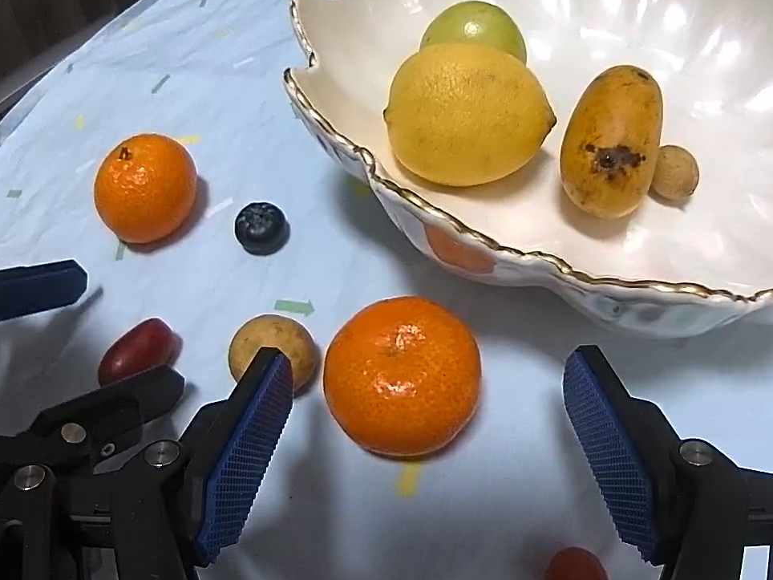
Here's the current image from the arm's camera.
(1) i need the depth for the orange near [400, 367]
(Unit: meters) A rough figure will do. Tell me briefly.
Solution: The camera is separated from the orange near [400, 367] by 0.12 m.
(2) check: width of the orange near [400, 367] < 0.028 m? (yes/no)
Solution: No.
